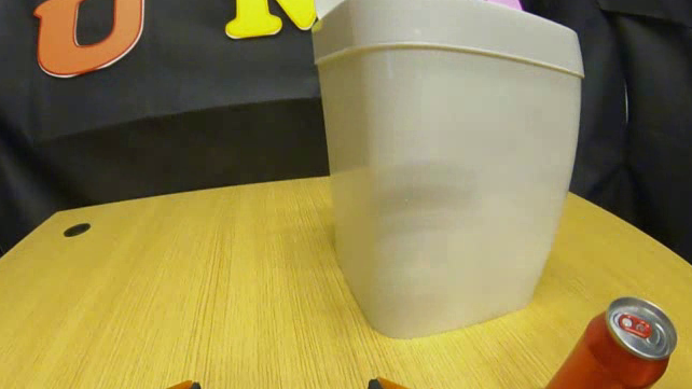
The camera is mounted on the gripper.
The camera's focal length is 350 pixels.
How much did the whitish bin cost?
Can't tell from the photo
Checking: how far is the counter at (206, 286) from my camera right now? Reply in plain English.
The counter at (206, 286) sits about 31.0cm away.
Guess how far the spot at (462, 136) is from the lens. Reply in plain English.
19.4cm from the camera.
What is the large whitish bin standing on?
The wooden table
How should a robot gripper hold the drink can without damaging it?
Grip it gently around its sides so the thin metal doesn't dent.
